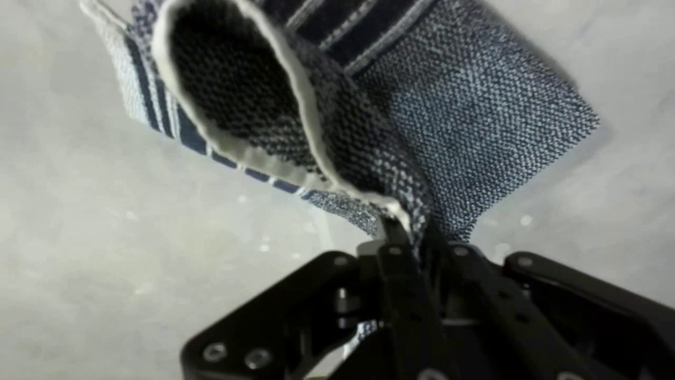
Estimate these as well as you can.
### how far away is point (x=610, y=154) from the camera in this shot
Estimated at 0.285 metres.

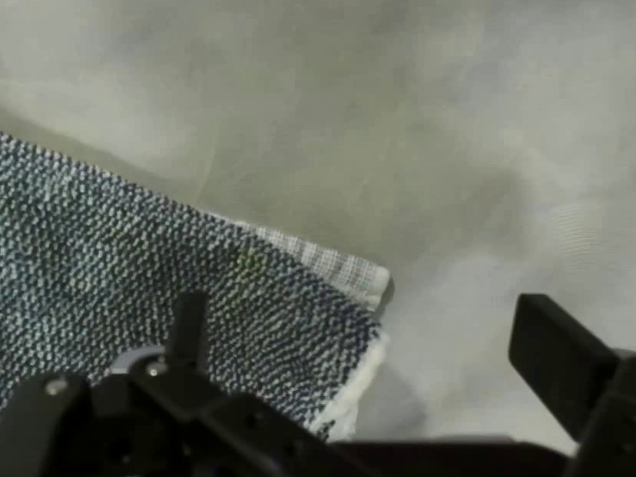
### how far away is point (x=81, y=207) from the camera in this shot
Estimated at 0.191 metres.

